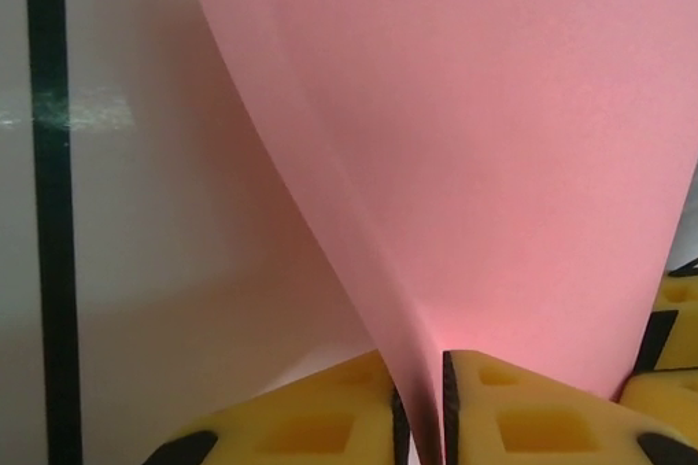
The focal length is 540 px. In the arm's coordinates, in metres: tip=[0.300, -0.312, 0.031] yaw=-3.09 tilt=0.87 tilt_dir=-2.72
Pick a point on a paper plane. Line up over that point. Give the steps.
Paper plane: pixel (492, 159)
Where the gripper would land: (350, 336)
Gap right in the picture ≈ 0.019 m
Gap up in the picture ≈ 0.035 m
Picture right, in the arm's axes = (cos(yaw), sin(yaw)) = (cos(-3.09), sin(-3.09)) = (-0.999, -0.052)
Picture up, in the arm's axes = (-sin(yaw), cos(yaw)) = (0.052, -0.999)
Move = gap right * picture right + gap up * picture up = 0.019 * (-0.999, -0.052) + 0.035 * (0.052, -0.999) = (-0.017, -0.036) m
New position = tip + move = (0.300, -0.312) + (-0.017, -0.036) = (0.283, -0.348) m
Length of the move = sqrt((-0.017)^2 + (-0.036)^2) = 0.040 m
Lined up to begin with (within 0.02 m)? 0.040 >= 0.02, so no
